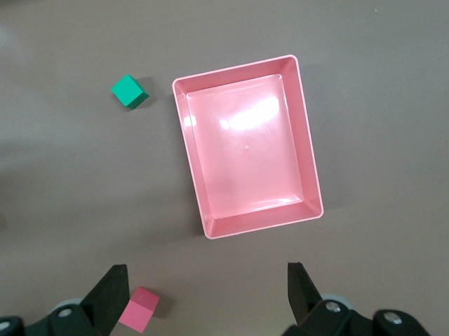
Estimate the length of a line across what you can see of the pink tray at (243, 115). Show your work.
True size ≈ 32.5 cm
Opposite edges: (233, 67), (266, 227)
Apparent size = √((266 − 233)² + (227 − 67)²) = 163 px
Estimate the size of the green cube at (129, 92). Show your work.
True size ≈ 5.9 cm
Opposite edges: (119, 81), (139, 103)
Apparent size = √((139 − 119)² + (103 − 81)²) = 30 px
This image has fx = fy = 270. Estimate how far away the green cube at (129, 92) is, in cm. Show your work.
Depth = focal length × true size ÷ apparent size = 270 × 5.9 ÷ 30 = 53.1 cm
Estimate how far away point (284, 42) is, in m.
0.592
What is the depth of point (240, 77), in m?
0.568
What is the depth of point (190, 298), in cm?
66.5
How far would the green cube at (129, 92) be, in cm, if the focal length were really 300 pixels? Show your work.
Depth = focal length × true size ÷ apparent size = 300 × 5.9 ÷ 30 = 59.0 cm
